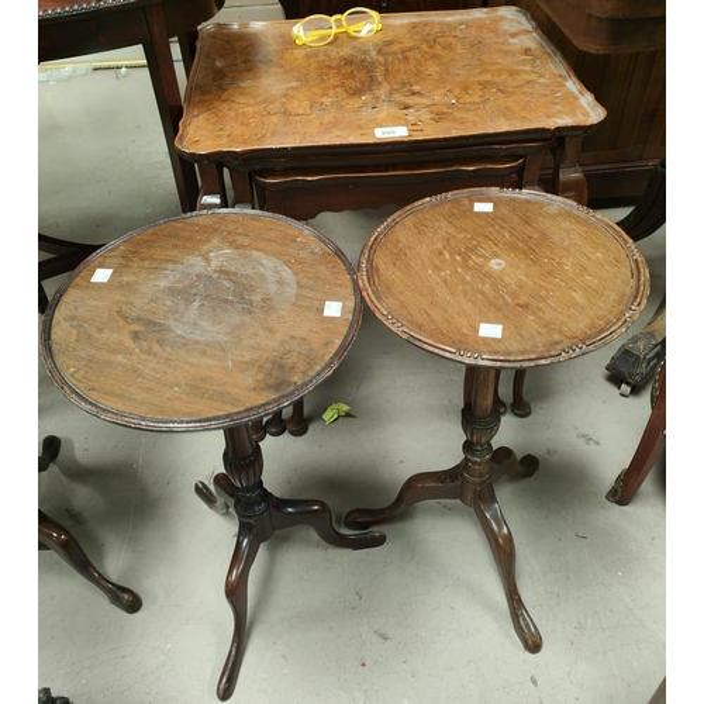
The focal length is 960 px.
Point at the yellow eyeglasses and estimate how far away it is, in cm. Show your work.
Location: (330, 27)
Opposite edges: (292, 34), (380, 19)
Span in pixels = √((380 − 292)² + (34 − 19)²) = 89 px
Actual span ≈ 14.4 cm
Distance = focal length × actual span ÷ span in pixels = 960 × 14.4 ÷ 89 = 155.3 cm
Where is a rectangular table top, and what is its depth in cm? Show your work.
Location: (379, 88)
Opposite edges: (185, 100), (577, 79)
Span in pixels = √((577 − 185)² + (100 − 79)²) = 393 px
Actual span ≈ 56.5 cm
Distance = focal length × actual span ÷ span in pixels = 960 × 56.5 ÷ 393 = 138.0 cm
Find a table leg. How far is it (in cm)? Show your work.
Location: (475, 492)
Opposite edges: (472, 371), (531, 652)
Span in pixels = √((531 − 472)² + (652 − 371)²) = 287 px
Actual span ≈ 39.1 cm
Distance = focal length × actual span ÷ span in pixels = 960 × 39.1 ÷ 287 = 130.8 cm
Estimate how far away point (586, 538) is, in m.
1.402
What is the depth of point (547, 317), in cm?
108.7
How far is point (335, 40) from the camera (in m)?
1.523
